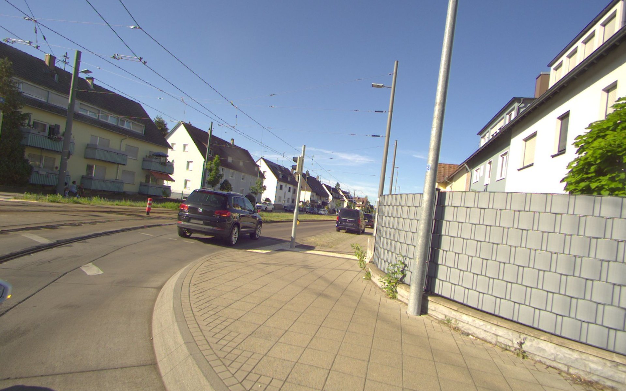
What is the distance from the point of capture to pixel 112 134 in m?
33.6

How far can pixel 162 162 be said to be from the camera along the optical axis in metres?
41.0

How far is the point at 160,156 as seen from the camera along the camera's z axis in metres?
38.0

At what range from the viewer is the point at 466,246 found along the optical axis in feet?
13.7

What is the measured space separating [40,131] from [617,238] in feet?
118

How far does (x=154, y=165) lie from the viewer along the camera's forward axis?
3776cm

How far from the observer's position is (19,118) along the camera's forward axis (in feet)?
70.7

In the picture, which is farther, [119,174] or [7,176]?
[119,174]

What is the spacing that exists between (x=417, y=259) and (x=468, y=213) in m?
0.90

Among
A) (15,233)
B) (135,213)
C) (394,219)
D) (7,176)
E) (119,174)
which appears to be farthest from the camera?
(119,174)

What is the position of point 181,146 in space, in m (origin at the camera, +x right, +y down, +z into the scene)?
(-20.85, -8.72, 50.54)

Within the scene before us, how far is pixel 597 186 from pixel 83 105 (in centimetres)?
3771

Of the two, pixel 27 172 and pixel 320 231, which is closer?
pixel 320 231

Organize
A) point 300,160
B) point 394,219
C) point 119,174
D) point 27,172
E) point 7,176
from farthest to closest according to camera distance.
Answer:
point 119,174 > point 27,172 > point 7,176 > point 300,160 > point 394,219

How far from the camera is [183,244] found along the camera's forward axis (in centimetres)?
933

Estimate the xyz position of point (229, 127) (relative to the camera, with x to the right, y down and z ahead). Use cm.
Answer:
(-540, -467, 2038)

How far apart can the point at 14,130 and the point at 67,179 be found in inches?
279

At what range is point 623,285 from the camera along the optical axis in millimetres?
2994

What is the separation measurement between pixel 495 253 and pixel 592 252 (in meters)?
0.90

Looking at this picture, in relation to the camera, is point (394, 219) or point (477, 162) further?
point (477, 162)

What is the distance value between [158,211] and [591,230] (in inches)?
801

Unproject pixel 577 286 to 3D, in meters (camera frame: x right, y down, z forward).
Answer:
(2.64, 0.79, 3.22)

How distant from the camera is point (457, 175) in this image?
33.6 meters
